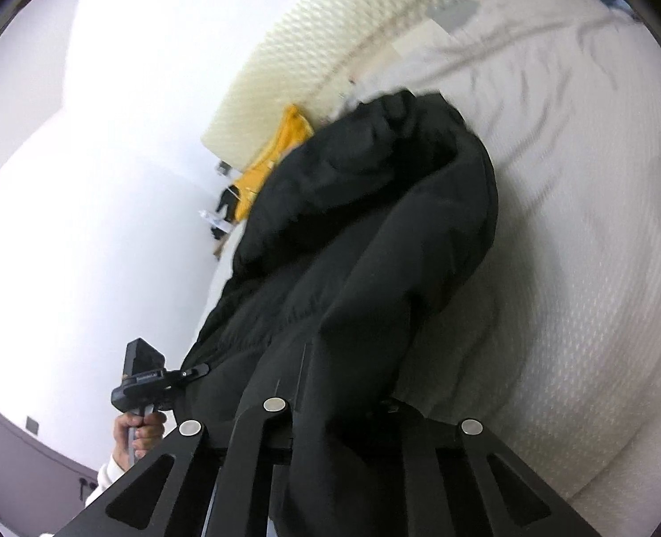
Give me the depth of the cream waffle-weave pillow at pixel (310,52). Measure in mm. No need to be exact.

~863 millimetres.

distance camera the point at (198,310)
Measure in mm. No need to be exact.

~1501 millimetres.

How far away does the point at (370,390) sit from the point where this was shot? Measure in mm. No need to be exact.

~87 millimetres.

Does the yellow garment at pixel (279,145) fall at a range of less than 2000 millimetres from the camera?

Yep.

Need depth of the point at (312,106) from the camera. Measure in mm. No need to be exact.

~1070 millimetres.

How far into the scene is the point at (287,433), counting from the camera? Measure in mm. No need to be exact.

~73 millimetres.

How far does the point at (485,288) lie from the point of view of this shot? Measure in mm. No need to be exact.

~189 millimetres.

